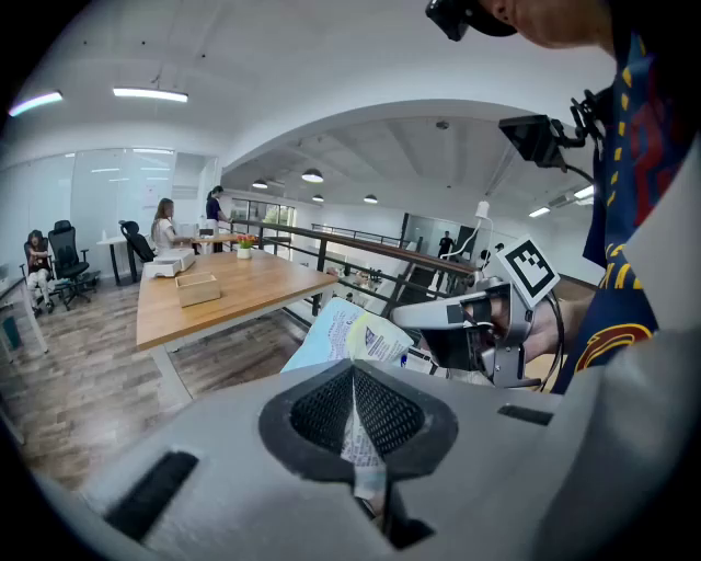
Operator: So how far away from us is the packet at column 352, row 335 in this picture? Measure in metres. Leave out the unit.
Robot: 0.126
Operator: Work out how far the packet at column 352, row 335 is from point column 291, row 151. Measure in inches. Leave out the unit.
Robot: 236.9
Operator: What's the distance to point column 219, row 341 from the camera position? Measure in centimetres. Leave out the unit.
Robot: 123.8
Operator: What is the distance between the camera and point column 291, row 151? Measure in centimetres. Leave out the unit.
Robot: 420.4
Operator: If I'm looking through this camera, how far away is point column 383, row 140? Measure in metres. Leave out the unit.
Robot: 3.509
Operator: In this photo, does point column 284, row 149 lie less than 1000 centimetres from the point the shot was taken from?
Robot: yes
